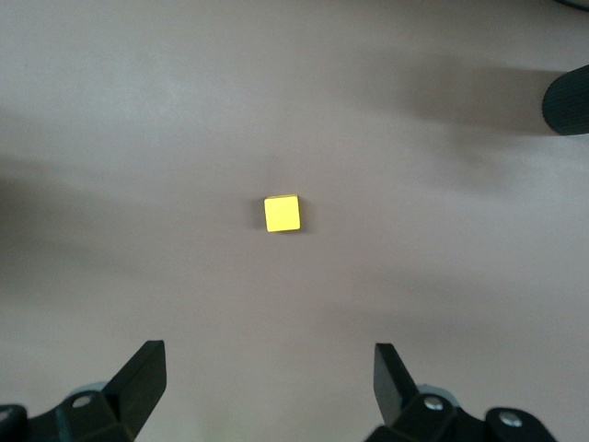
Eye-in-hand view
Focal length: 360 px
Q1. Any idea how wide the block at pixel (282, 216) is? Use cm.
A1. 5.0 cm

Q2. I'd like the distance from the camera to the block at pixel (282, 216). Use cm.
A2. 53.6 cm

